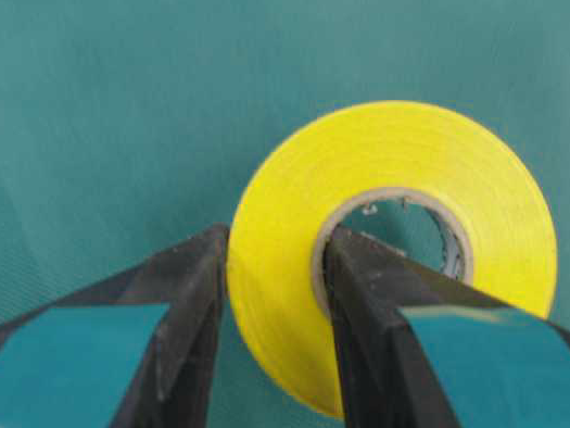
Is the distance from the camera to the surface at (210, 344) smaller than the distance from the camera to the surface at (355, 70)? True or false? true
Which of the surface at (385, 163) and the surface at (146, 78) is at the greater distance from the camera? the surface at (146, 78)
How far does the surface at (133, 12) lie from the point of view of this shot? about 8.2 inches
